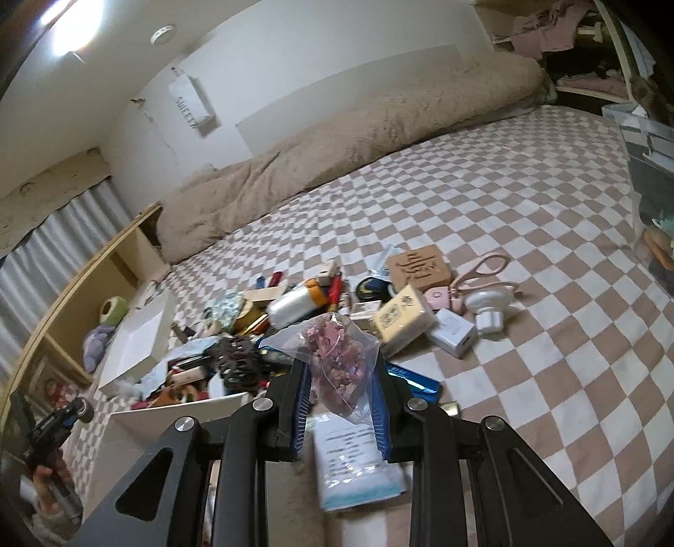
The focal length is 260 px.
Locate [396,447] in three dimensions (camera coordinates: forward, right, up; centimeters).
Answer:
(6.3, 1.6, -4.5)

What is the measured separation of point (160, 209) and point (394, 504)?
1.52 metres

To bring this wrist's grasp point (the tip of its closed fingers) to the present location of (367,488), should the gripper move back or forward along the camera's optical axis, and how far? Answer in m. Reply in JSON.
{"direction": "forward", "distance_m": 0.026}

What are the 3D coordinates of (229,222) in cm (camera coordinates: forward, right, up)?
(96.0, -44.5, 27.3)

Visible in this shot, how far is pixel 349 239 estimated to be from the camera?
1.693ft

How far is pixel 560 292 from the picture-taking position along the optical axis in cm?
21.5

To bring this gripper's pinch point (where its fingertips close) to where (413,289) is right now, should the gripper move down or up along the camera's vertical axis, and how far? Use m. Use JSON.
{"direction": "up", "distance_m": 0.037}

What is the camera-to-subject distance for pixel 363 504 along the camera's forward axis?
0.491ft

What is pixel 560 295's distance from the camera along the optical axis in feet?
0.69

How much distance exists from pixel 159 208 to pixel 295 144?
0.82 m

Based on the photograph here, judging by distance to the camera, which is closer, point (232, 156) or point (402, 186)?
point (402, 186)

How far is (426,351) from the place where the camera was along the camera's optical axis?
10.29 inches

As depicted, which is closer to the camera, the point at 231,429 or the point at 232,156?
the point at 231,429

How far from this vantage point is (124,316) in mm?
821

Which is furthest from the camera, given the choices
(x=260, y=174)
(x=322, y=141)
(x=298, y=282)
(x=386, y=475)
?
(x=260, y=174)

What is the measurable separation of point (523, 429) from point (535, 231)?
11.04 inches

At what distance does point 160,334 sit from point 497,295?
27.68 inches

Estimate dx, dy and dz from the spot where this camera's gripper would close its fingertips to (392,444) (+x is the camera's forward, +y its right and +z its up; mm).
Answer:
(-66, 14, -8)

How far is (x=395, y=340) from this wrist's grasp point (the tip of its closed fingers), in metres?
0.14

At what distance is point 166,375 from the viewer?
40.0 centimetres

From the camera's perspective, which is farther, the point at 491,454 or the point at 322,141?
the point at 322,141

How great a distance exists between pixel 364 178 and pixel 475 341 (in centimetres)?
65.0

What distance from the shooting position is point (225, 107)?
36.41 inches

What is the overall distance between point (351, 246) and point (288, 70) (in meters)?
1.00

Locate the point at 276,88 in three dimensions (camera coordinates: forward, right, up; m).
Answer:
(0.894, -0.289, 0.918)

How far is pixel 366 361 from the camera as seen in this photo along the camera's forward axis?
12.0 cm

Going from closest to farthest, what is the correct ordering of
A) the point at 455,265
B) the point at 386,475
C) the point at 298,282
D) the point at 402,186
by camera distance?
the point at 386,475 → the point at 455,265 → the point at 298,282 → the point at 402,186
